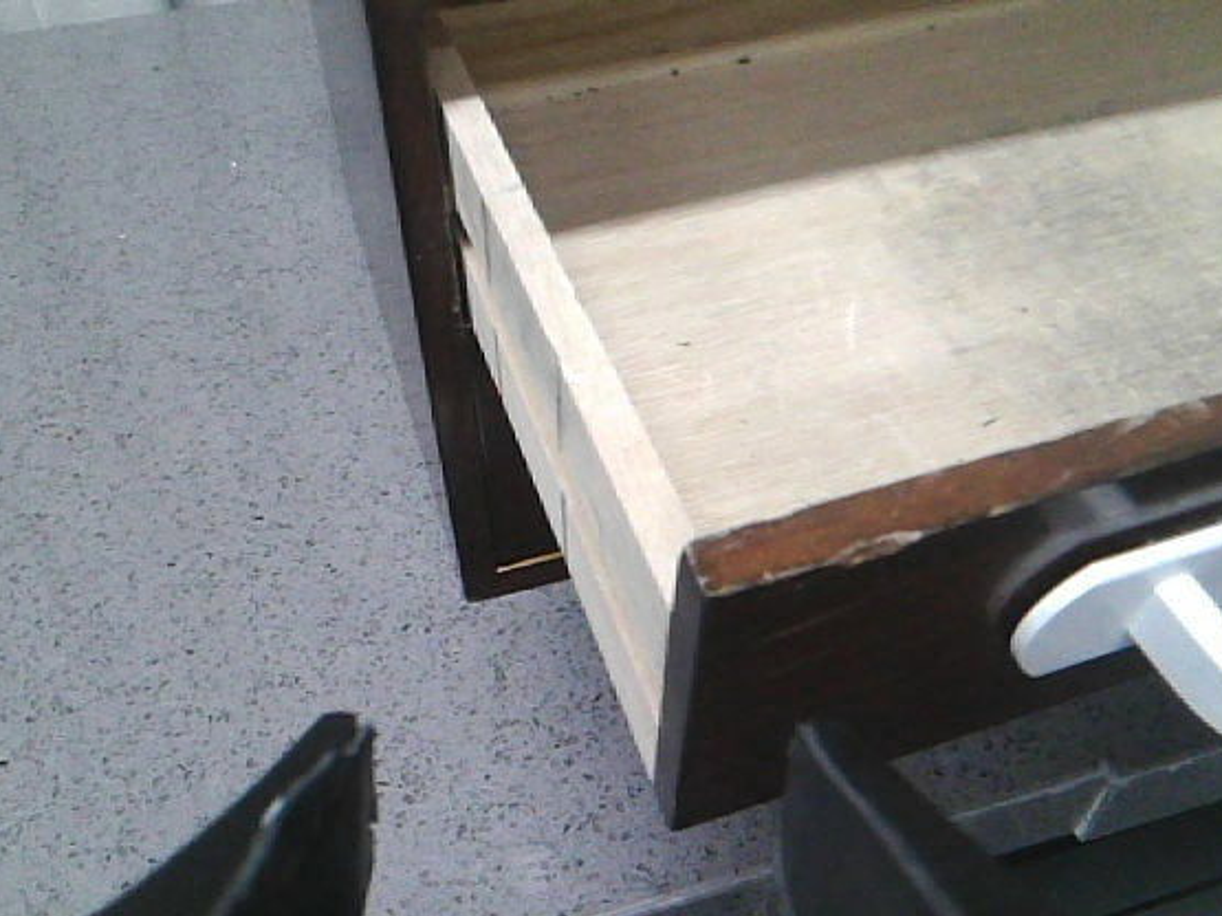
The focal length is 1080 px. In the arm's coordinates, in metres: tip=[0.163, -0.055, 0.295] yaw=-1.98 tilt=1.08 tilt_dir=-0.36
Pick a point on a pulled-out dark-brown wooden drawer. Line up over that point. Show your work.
Pulled-out dark-brown wooden drawer: pixel (824, 331)
Spot straight below the gripper: below the image
Error right in the image: about 0.058 m
Error up in the image: about 0.163 m
Image right, in the arm's axes = (cos(yaw), sin(yaw)) = (cos(-1.98), sin(-1.98)) = (-0.398, -0.917)
Image up, in the arm's axes = (-sin(yaw), cos(yaw)) = (0.917, -0.398)
Move = error right * image right + error up * image up = 0.058 * (-0.398, -0.917) + 0.163 * (0.917, -0.398) = (0.126, -0.118) m
Goal = tip + move = (0.163, -0.055) + (0.126, -0.118) = (0.289, -0.173) m
Length of the move = sqrt(0.126^2 + (-0.118)^2) = 0.173 m
Lined up already (within 0.02 m)? 0.173 >= 0.02, so no
